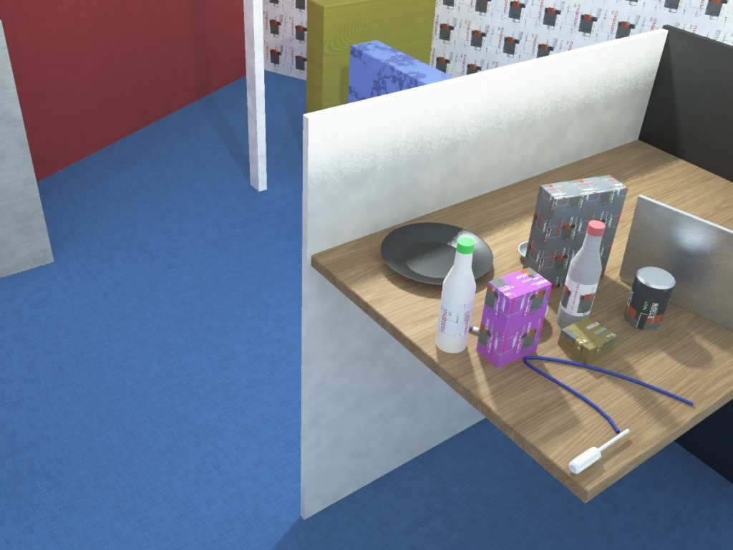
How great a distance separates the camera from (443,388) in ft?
7.62

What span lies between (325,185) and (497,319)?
483 millimetres

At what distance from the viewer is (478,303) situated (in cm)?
158.0

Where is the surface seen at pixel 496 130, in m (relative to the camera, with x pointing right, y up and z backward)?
(0.317, 0.352, -1.870)

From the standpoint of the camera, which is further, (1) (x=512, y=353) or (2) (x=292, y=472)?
(2) (x=292, y=472)

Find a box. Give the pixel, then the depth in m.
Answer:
(587,340), 1.439 m

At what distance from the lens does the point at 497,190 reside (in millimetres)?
1983

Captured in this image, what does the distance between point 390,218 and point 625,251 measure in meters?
0.53

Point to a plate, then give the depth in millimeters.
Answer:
(431, 251), 1722 millimeters

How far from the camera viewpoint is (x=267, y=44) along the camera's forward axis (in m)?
5.01

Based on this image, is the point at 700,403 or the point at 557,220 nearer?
the point at 700,403

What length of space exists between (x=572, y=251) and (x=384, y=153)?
45.1cm

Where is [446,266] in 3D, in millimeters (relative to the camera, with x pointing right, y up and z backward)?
(175, 18, -1676)

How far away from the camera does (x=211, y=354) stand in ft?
9.09

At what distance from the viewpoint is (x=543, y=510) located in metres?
2.28

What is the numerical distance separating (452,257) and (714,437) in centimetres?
126.7

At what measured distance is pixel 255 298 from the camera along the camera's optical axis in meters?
3.06

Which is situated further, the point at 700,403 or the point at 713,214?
the point at 713,214

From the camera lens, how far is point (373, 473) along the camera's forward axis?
7.604 ft
